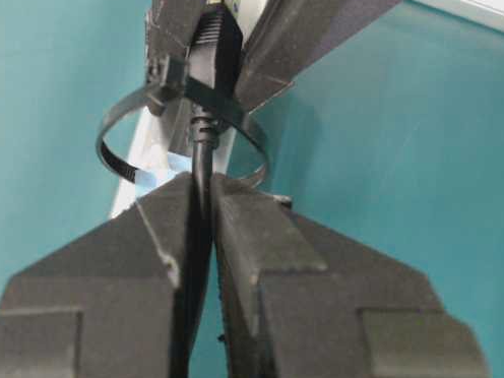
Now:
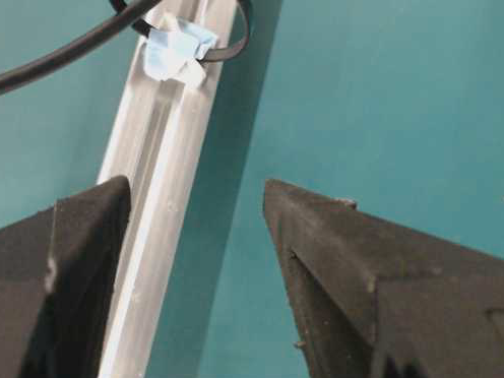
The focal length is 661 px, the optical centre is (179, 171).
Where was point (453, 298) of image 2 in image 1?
on the gripper
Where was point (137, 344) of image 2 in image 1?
out of view
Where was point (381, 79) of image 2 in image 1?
[393, 204]
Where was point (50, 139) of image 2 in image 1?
hidden
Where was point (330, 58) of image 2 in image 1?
[337, 181]
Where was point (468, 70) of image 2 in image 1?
[488, 191]
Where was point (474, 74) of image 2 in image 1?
[494, 196]
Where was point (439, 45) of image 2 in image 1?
[455, 163]
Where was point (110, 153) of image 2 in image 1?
hidden
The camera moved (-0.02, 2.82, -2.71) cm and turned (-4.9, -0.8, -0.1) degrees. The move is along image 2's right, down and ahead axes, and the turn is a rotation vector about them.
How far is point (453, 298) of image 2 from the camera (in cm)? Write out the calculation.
Same point in image 1: it moves with the camera, so can't triangulate
Depth by eye ≈ 7.7 cm
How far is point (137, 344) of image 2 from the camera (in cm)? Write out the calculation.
Same point in image 1: out of view, so can't triangulate
Depth by eye ≈ 19.4 cm
